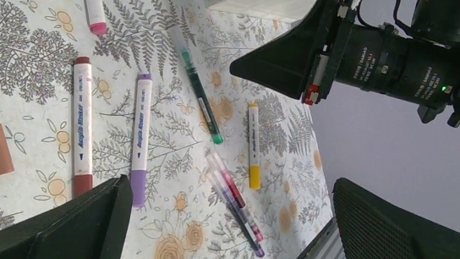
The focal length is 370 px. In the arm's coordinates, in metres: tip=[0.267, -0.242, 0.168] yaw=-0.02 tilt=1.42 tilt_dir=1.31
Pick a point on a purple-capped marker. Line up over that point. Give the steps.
Purple-capped marker: pixel (145, 85)
Spot straight below the gripper: (19, 219)
Offset right in the picture ≈ 0.079 m
Offset up in the picture ≈ 0.136 m
Picture right, in the arm's axes = (cos(yaw), sin(yaw)) = (cos(-0.02), sin(-0.02)) = (1.000, -0.020)
Picture up, in the arm's axes = (-sin(yaw), cos(yaw)) = (0.020, 1.000)
Move = offset right × picture right + offset up × picture up = 0.079 × (1.000, -0.020) + 0.136 × (0.020, 1.000) = (0.082, 0.134) m
Goal = tip + move = (0.267, -0.242) + (0.082, 0.134) = (0.349, -0.108) m
Length of the move = √(0.082² + 0.134²) = 0.157 m
Lined up before the move (within 0.02 m)? 0.157 ≥ 0.02, so no
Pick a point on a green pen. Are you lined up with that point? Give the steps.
Green pen: pixel (177, 36)
Spot straight below the gripper: (19, 219)
Offset right in the picture ≈ 0.123 m
Offset up in the picture ≈ 0.223 m
Picture right, in the arm's axes = (cos(yaw), sin(yaw)) = (cos(-0.02), sin(-0.02)) = (1.000, -0.020)
Picture up, in the arm's axes = (-sin(yaw), cos(yaw)) = (0.020, 1.000)
Move = offset right × picture right + offset up × picture up = 0.123 × (1.000, -0.020) + 0.223 × (0.020, 1.000) = (0.127, 0.221) m
Goal = tip + move = (0.267, -0.242) + (0.127, 0.221) = (0.394, -0.021) m
Length of the move = √(0.127² + 0.221²) = 0.255 m
Lined up (within 0.02 m)? 0.255 ≥ 0.02, so no
